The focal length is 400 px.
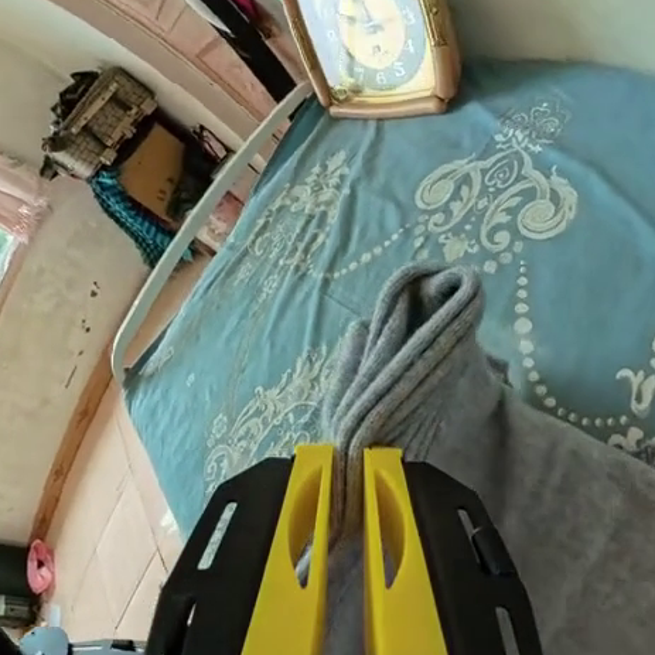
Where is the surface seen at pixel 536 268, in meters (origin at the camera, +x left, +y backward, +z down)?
(-0.251, -0.456, -0.086)

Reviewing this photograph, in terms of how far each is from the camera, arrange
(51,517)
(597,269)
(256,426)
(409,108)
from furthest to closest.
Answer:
(51,517)
(409,108)
(256,426)
(597,269)

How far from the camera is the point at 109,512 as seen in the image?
2.274m

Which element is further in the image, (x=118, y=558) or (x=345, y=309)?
(x=118, y=558)

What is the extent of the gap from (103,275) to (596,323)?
11.193 ft

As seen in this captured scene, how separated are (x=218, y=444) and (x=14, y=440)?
344.5cm

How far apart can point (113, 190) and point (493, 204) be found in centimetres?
240.4

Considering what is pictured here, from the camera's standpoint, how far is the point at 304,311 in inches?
27.43

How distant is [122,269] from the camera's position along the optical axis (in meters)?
3.121

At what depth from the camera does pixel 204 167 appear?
7.716ft

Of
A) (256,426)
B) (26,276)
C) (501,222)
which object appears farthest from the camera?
(26,276)

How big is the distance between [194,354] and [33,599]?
13.366 feet

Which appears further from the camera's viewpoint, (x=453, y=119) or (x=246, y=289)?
(x=246, y=289)

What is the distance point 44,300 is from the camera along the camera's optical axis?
2.781 m

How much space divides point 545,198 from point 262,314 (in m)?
0.527

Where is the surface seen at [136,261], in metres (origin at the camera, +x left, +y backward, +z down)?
(1.565, -3.175, -0.626)

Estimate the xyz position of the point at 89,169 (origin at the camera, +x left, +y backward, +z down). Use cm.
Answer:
(131.6, -203.6, -98.5)

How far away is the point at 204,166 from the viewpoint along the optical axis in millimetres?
2351

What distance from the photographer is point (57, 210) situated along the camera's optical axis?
8.647 feet

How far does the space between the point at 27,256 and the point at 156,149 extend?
52.67 inches

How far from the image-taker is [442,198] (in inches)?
24.49

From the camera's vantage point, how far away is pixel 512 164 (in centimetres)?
56.4

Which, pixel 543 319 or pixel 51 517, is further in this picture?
pixel 51 517
